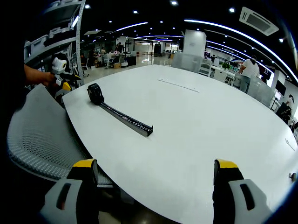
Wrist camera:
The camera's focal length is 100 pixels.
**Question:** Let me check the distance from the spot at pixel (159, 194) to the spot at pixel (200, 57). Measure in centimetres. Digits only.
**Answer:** 163.0

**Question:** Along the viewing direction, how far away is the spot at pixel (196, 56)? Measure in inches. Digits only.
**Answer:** 48.2

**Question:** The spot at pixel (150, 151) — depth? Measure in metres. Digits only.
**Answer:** 0.233

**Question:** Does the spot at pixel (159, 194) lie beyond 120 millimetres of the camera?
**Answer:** yes

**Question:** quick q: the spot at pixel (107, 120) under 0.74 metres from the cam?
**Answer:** yes

